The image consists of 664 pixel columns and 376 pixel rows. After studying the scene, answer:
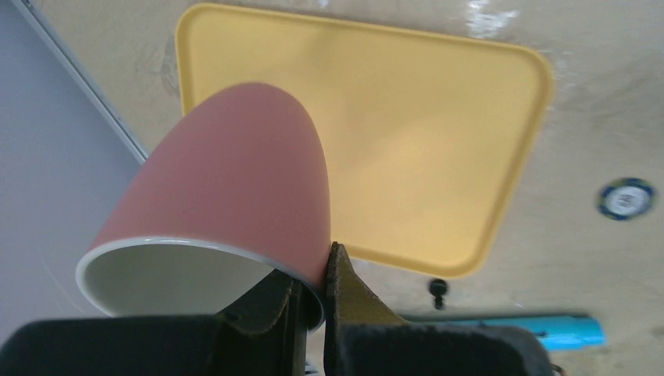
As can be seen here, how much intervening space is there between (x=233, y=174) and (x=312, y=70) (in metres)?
0.20

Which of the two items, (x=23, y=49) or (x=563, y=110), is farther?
(x=23, y=49)

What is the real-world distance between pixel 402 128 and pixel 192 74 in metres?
0.20

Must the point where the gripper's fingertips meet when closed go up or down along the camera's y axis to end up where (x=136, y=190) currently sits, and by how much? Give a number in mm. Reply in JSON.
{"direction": "up", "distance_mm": 24}

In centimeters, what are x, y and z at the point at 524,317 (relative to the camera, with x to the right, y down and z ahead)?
(20.1, 13.6, 35.8)

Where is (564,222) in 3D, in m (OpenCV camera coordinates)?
(0.205, 0.028, 0.301)

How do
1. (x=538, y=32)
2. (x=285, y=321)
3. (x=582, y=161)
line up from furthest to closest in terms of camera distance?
(x=582, y=161) → (x=538, y=32) → (x=285, y=321)

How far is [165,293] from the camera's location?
13.6 centimetres

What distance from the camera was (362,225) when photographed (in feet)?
1.13

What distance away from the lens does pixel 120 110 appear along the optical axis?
1.138 feet

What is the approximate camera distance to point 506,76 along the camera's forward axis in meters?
0.26

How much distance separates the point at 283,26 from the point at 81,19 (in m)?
0.20

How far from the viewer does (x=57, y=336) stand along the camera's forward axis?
0.104ft

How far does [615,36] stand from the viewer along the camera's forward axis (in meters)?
0.23

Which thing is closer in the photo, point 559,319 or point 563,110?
point 563,110

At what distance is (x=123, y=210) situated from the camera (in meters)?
0.10

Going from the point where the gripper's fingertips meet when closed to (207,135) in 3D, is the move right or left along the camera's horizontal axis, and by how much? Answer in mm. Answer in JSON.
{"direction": "left", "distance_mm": 38}

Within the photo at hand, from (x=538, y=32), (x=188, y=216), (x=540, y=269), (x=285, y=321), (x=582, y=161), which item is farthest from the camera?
(x=540, y=269)

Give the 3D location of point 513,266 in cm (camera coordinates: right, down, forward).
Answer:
(17.5, 7.5, 33.3)

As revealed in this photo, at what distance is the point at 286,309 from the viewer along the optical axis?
0.250 feet

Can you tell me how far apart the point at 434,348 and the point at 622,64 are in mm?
303

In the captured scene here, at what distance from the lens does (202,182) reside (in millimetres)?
102

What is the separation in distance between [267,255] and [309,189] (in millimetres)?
35

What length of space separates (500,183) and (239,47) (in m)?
0.26

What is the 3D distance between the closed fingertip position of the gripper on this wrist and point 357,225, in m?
0.20

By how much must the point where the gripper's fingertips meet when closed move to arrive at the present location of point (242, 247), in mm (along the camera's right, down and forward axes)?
(-18, -9, -56)
